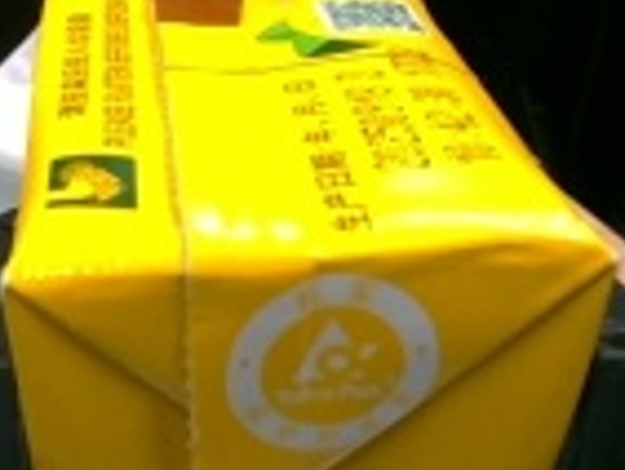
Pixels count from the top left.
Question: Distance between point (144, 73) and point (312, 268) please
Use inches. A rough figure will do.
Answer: 1 in.

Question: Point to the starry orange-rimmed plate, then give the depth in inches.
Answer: Not in this picture.

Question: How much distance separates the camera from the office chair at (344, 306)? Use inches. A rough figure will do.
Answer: Can't see any office chair.

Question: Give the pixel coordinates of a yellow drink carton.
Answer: (285, 339)

